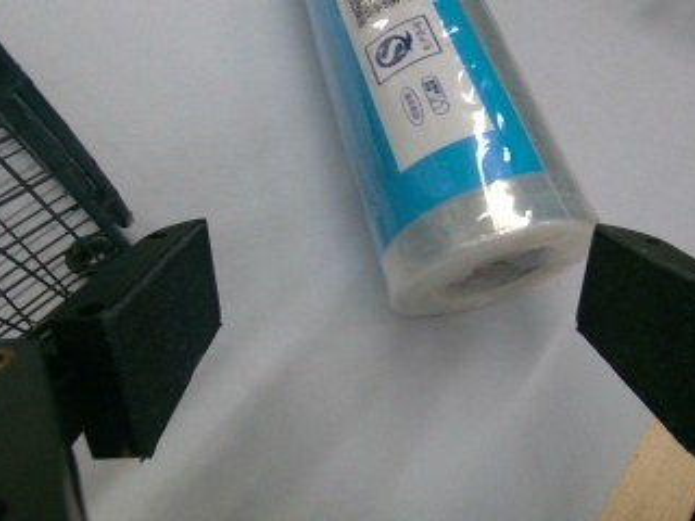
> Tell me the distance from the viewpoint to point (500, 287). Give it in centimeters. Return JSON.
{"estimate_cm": 14.3}
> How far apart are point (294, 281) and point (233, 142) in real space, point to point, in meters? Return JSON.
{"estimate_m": 0.059}
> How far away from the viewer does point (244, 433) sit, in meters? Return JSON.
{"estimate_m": 0.142}
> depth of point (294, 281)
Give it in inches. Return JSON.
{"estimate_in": 6.3}
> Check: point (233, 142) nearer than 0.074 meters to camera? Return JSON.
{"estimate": false}
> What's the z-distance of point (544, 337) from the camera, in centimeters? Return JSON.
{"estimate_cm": 16.1}
